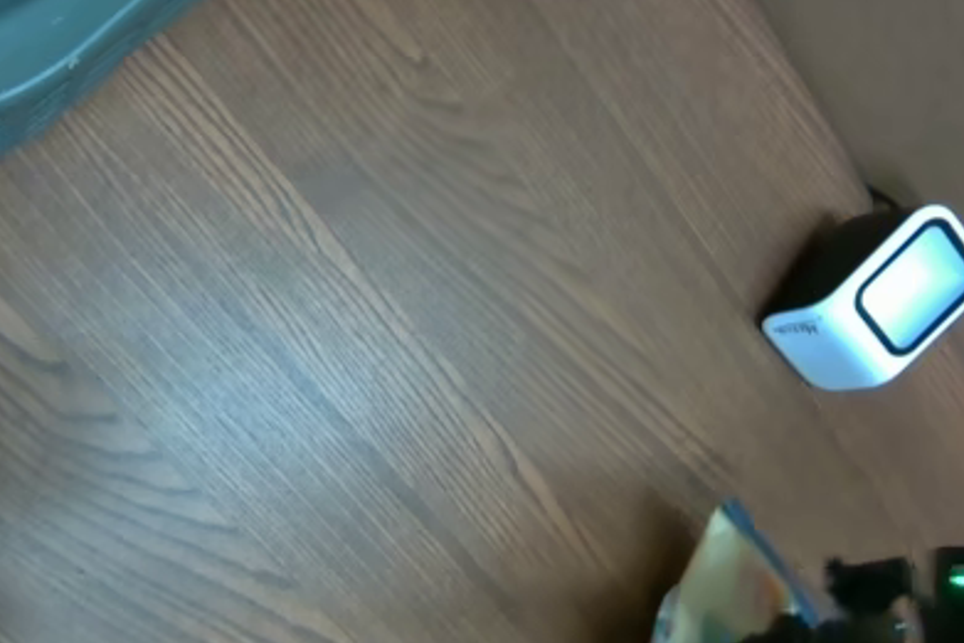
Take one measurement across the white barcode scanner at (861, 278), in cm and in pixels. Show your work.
Real size ≈ 10.6 cm
Edges: (822, 239), (928, 346)
Size in the image = sqrt((928 - 822)^2 + (346 - 239)^2) = 151 px
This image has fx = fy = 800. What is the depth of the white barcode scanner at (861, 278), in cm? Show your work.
Distance from the camera = focal length * real size / size in the image = 800 * 10.6 / 151 = 56.2 cm
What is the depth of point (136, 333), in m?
0.436
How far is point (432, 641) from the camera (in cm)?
50.9
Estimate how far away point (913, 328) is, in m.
0.564
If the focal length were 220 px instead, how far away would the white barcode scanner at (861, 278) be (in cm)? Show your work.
Distance from the camera = focal length * real size / size in the image = 220 * 10.6 / 151 = 15.4 cm
